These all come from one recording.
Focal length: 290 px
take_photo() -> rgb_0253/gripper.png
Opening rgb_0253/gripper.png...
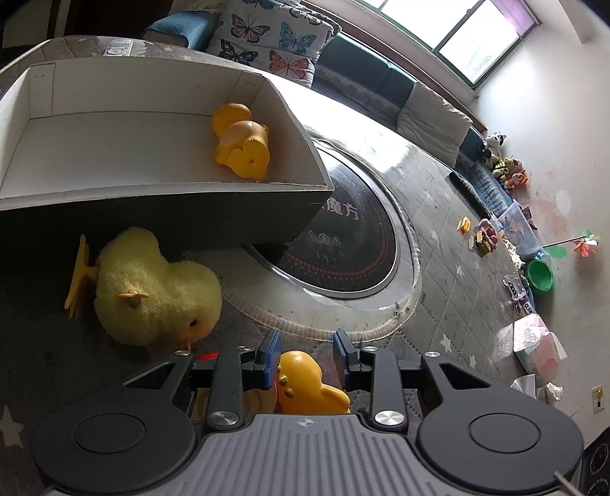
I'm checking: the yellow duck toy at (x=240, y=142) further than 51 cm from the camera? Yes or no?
no
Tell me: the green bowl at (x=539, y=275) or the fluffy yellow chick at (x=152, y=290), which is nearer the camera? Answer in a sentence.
The fluffy yellow chick is the nearer one.
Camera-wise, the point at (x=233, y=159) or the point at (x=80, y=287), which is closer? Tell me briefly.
the point at (x=80, y=287)
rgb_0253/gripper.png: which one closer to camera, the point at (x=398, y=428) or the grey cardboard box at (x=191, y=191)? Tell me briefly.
The point at (x=398, y=428).
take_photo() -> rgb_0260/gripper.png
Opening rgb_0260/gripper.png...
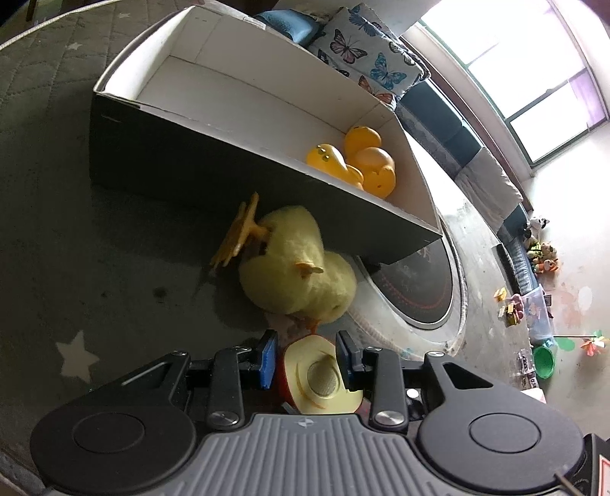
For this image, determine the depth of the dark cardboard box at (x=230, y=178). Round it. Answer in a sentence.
Its depth is about 15 cm.
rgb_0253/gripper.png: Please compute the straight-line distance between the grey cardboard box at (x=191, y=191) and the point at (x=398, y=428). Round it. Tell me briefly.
approx 14 cm
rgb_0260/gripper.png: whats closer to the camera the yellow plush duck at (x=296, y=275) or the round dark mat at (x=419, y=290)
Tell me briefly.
Should be the yellow plush duck.
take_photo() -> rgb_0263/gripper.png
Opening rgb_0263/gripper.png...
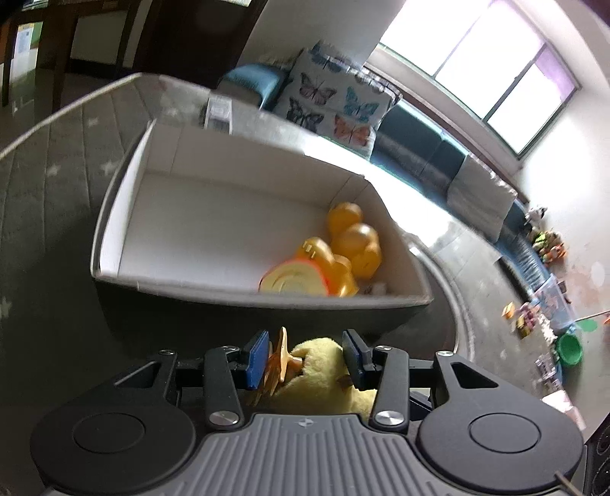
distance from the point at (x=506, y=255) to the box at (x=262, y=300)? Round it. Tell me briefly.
Just about 232 cm.
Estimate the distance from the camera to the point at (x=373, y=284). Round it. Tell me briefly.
31 cm.
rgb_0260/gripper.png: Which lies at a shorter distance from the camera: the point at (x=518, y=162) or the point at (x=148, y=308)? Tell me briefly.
Looks like the point at (x=148, y=308).
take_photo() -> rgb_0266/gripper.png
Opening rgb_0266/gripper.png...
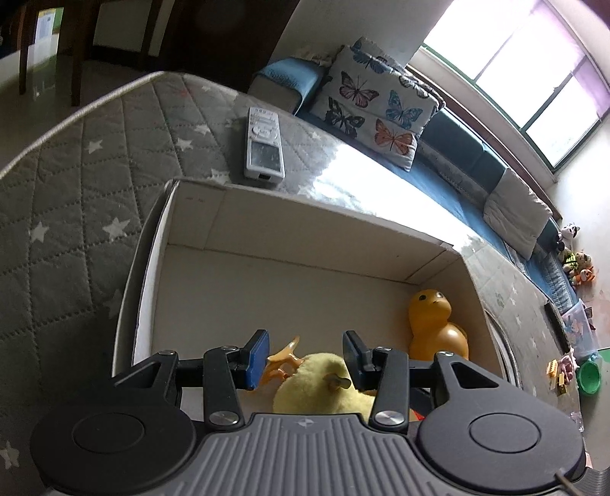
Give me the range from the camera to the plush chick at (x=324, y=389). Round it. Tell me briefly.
Roughly 14 cm.
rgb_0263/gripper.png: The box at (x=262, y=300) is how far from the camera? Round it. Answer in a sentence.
That's 17 cm.
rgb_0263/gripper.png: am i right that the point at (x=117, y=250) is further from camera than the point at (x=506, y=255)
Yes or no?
no
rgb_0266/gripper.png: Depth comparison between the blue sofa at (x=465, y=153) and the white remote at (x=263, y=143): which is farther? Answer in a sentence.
The farther one is the blue sofa.
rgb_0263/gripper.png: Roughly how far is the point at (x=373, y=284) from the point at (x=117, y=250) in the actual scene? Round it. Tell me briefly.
About 25 cm apart.
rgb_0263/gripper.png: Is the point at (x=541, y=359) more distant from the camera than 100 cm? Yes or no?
no
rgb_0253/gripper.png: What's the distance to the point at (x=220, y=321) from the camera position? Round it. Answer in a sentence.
The depth is 19 cm.
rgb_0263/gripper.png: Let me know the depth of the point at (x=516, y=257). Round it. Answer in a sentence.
I'd estimate 195 cm.
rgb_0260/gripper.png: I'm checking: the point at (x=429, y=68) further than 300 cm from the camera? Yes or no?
no
